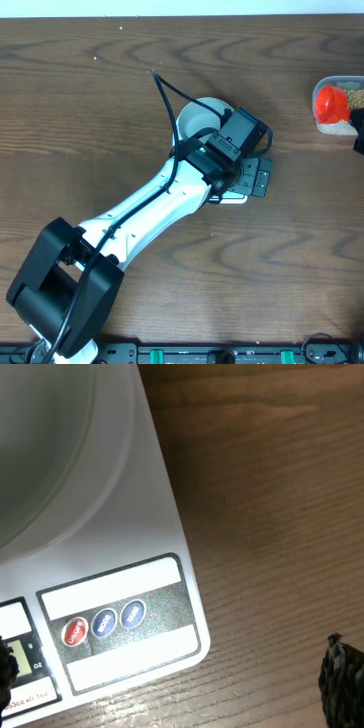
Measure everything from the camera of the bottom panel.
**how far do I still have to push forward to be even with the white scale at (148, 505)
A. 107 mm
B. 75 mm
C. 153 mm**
B

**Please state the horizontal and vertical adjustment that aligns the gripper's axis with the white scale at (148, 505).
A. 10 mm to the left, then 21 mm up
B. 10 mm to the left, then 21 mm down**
A

